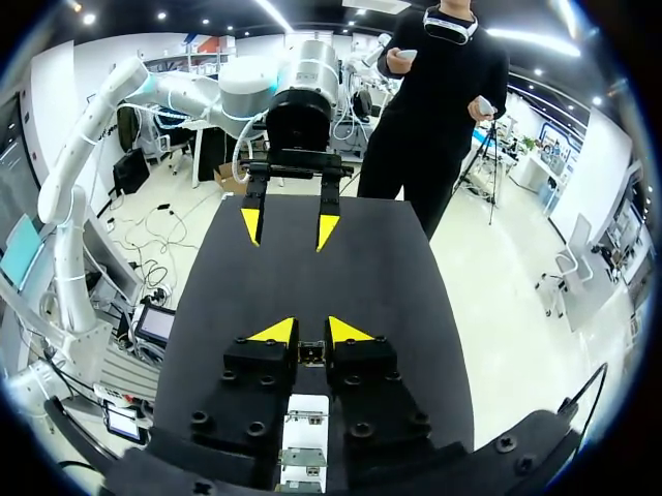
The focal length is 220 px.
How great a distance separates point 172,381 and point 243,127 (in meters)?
0.546

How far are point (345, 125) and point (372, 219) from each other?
1.919m

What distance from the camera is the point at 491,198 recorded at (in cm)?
225.8

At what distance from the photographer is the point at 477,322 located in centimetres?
119.4

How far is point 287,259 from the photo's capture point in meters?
0.556

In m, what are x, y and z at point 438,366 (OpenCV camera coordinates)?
(0.254, 0.266, 0.360)

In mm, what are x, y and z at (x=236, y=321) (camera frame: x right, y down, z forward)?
(-181, 177, 435)

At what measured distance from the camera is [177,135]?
213.7cm

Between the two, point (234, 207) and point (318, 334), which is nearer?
point (318, 334)

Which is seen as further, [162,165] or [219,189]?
[162,165]

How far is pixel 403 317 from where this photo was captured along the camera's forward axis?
44.7 centimetres

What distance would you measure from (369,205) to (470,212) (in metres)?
2.071

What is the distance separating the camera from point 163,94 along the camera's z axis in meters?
0.314

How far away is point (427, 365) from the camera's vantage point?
1.198 ft

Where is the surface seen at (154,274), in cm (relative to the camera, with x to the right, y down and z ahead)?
(-127.7, 25.4, 133.9)

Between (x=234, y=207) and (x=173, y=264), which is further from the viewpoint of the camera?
(x=173, y=264)

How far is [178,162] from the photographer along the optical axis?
2.493m

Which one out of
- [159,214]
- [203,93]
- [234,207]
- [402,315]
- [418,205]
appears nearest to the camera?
[203,93]

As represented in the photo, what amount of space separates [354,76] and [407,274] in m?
2.259

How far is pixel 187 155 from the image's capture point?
251.9cm

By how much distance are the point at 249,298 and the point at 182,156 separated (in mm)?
3061

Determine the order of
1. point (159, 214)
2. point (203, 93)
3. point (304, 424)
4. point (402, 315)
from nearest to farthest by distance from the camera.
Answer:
point (304, 424), point (203, 93), point (402, 315), point (159, 214)

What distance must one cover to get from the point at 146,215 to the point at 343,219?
225.4cm
